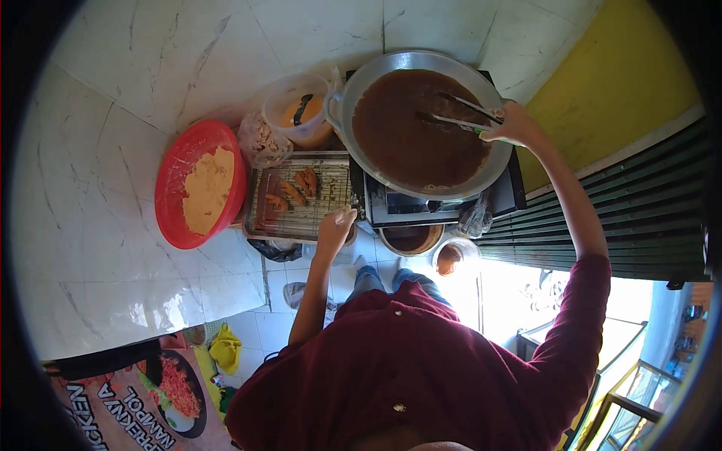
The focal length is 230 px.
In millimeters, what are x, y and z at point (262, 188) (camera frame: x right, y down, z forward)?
(-352, -111, 725)

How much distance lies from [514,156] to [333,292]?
1.191m

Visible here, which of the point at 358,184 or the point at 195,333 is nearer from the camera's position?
the point at 358,184

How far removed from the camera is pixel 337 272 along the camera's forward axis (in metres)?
1.373

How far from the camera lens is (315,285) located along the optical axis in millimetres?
422

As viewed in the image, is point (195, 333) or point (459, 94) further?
point (195, 333)

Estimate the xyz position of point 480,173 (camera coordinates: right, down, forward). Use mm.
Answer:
(266, -111, 490)

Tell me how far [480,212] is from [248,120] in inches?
31.74

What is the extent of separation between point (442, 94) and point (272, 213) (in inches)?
24.89

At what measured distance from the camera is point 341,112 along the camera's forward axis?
49.7cm

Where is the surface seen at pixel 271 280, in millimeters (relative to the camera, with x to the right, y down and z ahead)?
(-632, 390, 1411)

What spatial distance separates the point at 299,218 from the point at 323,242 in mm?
300

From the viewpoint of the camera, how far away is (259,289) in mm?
1319

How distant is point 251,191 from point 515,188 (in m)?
0.797

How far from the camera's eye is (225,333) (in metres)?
1.352

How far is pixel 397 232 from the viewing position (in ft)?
4.623

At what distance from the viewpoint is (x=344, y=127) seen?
49.6 cm

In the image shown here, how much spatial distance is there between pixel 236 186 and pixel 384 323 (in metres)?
0.551

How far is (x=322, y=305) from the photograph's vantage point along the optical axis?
434mm

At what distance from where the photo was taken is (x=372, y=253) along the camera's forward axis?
1.373 metres
